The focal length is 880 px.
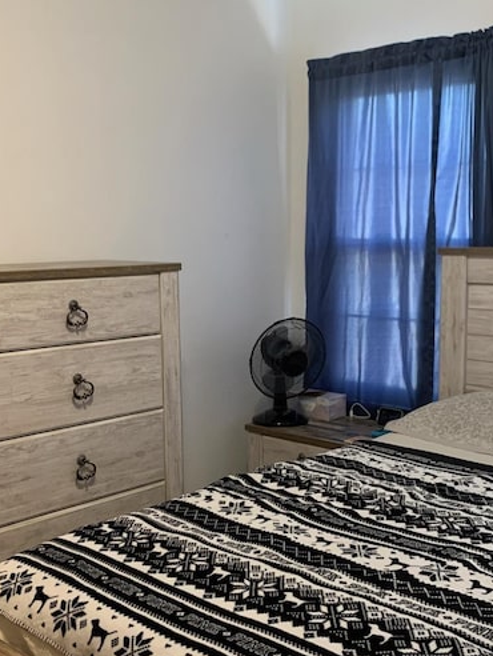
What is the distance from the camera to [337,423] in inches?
141

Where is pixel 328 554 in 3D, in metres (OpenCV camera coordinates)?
(0.17, 0.47, 1.80)

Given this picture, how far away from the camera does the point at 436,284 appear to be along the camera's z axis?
3452 mm

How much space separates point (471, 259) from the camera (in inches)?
128

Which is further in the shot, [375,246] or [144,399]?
[375,246]

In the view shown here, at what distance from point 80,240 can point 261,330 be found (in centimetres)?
107

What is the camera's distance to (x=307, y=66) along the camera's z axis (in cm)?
389

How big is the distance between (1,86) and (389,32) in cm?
158

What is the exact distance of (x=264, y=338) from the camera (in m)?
3.57

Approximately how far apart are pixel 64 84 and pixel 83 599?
2.05 metres

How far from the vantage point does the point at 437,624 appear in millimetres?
1472

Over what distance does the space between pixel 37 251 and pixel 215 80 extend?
3.69ft

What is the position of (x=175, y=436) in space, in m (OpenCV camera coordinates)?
(-0.24, 0.37, 2.97)

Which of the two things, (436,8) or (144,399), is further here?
(436,8)

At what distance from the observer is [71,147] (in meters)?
3.17

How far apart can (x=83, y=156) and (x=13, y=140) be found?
11.4 inches

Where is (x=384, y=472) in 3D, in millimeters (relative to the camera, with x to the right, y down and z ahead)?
(382, 401, 2426)

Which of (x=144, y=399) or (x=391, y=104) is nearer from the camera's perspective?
(x=144, y=399)

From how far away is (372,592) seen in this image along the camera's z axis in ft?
5.28

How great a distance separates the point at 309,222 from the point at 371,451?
4.75 ft

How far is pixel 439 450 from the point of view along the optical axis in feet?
8.81
